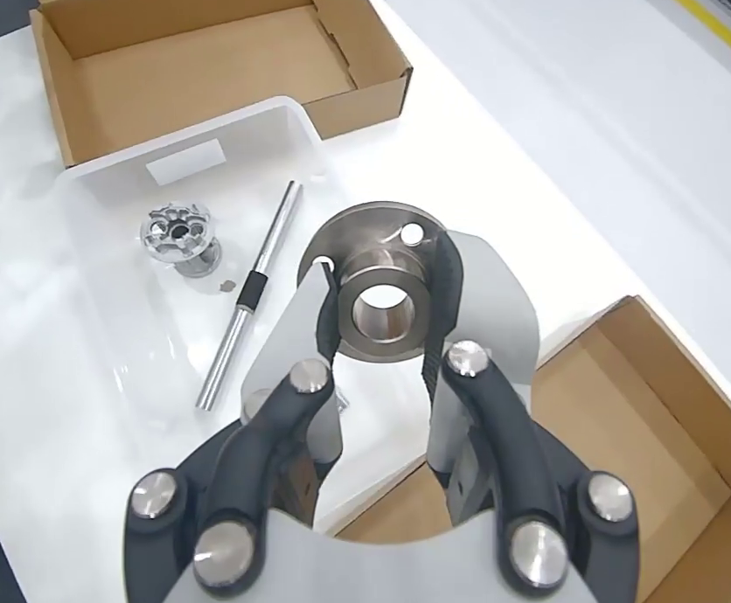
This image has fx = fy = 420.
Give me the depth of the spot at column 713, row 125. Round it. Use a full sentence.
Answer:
From the lens, the spot at column 713, row 125 is about 39 inches away.
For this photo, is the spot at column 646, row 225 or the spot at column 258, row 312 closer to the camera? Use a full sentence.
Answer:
The spot at column 646, row 225 and the spot at column 258, row 312 differ in depth, and the closer of them is the spot at column 258, row 312.
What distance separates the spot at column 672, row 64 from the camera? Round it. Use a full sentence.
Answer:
Along the camera's viewing axis, the spot at column 672, row 64 is 41 inches out.
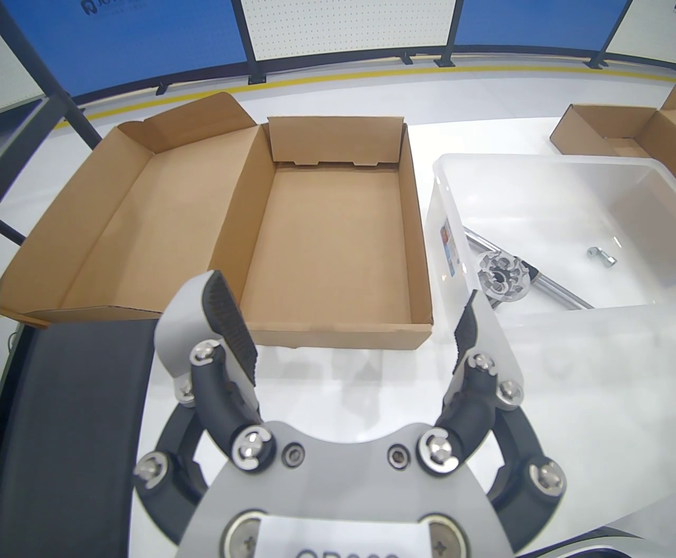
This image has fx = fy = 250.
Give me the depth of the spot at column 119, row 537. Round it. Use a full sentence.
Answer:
From the lens, the spot at column 119, row 537 is about 8 inches away.
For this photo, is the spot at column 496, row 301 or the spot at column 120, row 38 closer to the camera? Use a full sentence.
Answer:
The spot at column 496, row 301 and the spot at column 120, row 38 differ in depth, and the closer of them is the spot at column 496, row 301.
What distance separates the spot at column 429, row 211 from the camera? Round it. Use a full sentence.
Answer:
Along the camera's viewing axis, the spot at column 429, row 211 is 13 inches out.
